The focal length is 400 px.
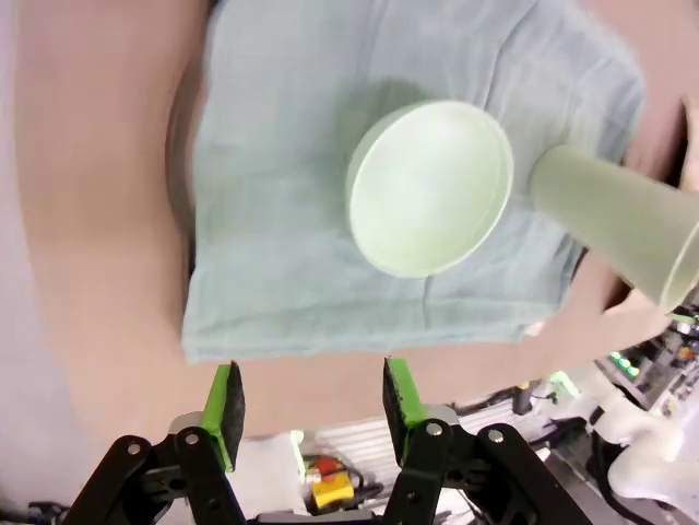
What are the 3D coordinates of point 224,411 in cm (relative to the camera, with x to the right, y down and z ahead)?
(-3.6, 4.4, 11.4)

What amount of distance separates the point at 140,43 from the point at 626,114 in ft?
1.40

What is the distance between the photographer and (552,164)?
0.970 feet

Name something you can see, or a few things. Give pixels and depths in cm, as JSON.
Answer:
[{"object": "bowl", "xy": [431, 186], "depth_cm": 27.8}]

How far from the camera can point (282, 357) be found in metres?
0.34

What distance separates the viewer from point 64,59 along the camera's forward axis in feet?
0.54

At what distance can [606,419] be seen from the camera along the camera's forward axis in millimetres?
740

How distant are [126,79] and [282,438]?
0.51 metres

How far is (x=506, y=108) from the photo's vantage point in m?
0.28

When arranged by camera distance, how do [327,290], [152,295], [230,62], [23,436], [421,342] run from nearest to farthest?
[230,62], [152,295], [327,290], [421,342], [23,436]

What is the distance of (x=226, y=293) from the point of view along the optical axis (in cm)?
27.4

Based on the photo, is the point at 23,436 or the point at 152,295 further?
the point at 23,436

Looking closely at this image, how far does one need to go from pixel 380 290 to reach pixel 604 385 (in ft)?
2.66

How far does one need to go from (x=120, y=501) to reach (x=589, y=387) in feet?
3.30

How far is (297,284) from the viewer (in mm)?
297

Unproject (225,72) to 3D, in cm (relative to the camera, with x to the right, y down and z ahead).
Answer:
(-6.6, -11.2, 20.0)

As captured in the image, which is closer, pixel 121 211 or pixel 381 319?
pixel 121 211

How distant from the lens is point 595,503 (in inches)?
103.04
